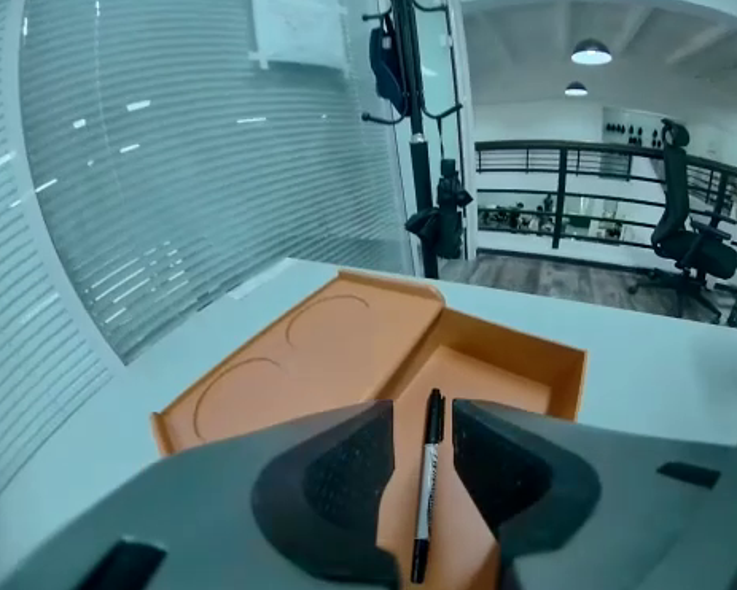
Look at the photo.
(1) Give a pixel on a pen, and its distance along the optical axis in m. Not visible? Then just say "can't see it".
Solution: (x=425, y=490), 0.139 m
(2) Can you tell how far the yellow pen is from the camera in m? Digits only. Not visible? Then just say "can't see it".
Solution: can't see it
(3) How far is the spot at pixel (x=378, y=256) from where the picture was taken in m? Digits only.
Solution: 0.993
